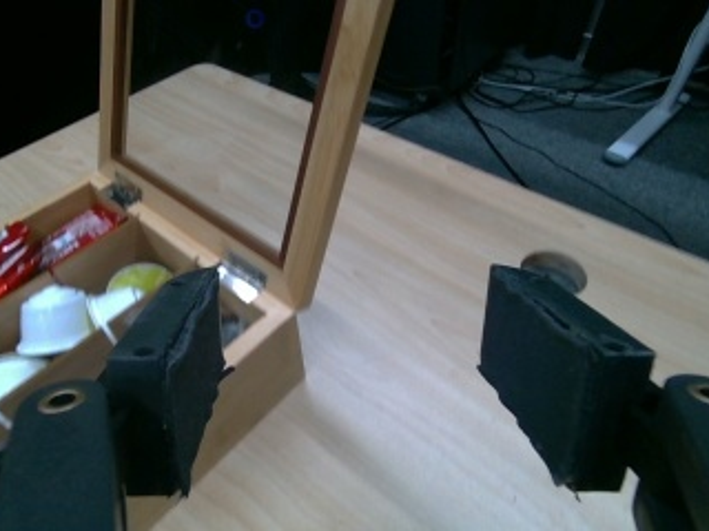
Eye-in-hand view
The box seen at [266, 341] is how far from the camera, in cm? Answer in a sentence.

The distance from the camera to the box seen at [266, 341] is 26.9 cm.

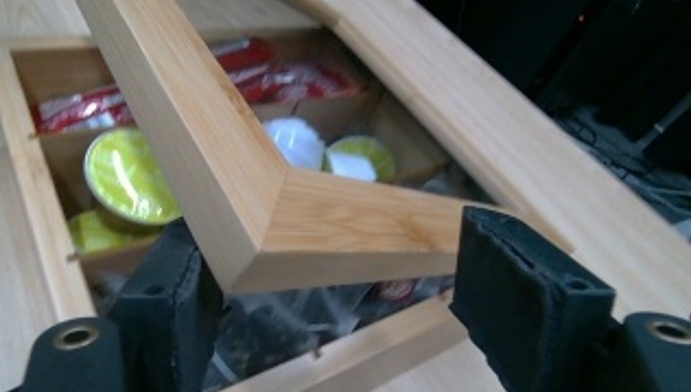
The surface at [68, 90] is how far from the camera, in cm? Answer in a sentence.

The distance from the camera to the surface at [68, 90] is 26.1 cm.

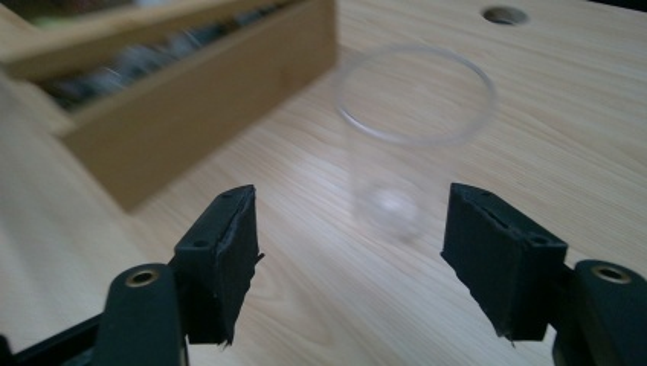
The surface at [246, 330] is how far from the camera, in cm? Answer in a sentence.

The distance from the camera to the surface at [246, 330] is 17.5 cm.

